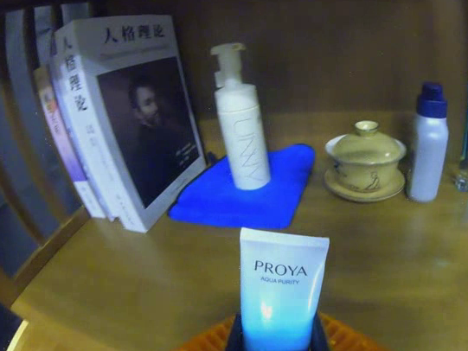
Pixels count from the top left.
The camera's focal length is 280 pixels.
The range from the camera to the white pump bottle is 26.2 cm.
The camera's distance to the wooden countertop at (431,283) comes out to 17.8 cm.
Measured from the camera, the blue cloth is 27.7 cm away.
A grasp on the lidded ceramic cup requires a jaw opening of about 6.4 cm.
